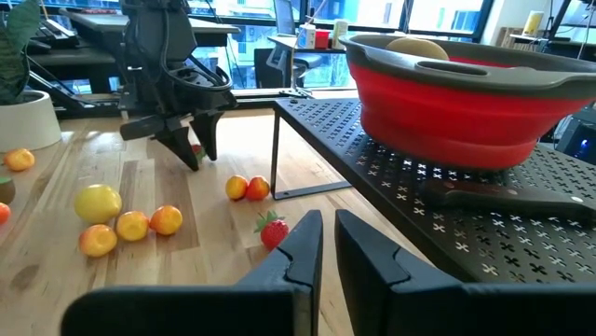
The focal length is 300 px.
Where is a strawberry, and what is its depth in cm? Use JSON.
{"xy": [272, 227], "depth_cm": 32.3}
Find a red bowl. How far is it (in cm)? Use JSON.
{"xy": [470, 125], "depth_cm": 18.6}
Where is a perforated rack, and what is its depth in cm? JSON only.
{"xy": [489, 246], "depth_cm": 15.3}
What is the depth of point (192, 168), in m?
0.46
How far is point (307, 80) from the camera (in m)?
3.55
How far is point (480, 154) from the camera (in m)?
0.21
